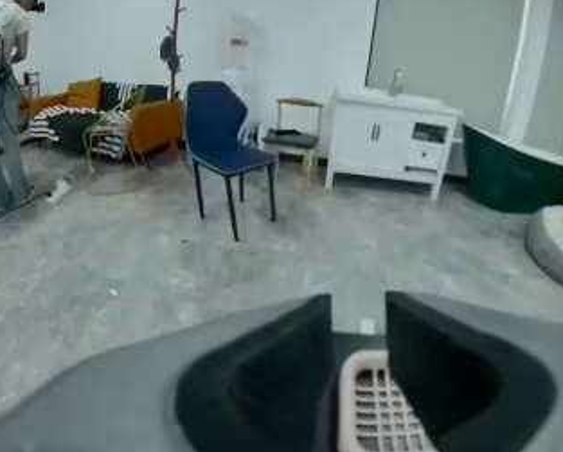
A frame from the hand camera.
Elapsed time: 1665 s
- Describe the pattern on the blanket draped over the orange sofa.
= Black and white stripes
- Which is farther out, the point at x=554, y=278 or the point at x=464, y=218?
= point at x=464, y=218
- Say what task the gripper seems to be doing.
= Holding or picking up a pink grid-patterned item
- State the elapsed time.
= 1665 s
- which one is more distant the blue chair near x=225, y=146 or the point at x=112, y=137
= point at x=112, y=137
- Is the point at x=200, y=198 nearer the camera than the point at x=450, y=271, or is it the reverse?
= point at x=450, y=271
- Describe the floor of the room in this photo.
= The floor is a mottled grey, like concrete or stone.
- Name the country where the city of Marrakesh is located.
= Marrakesh is located in Morocco.
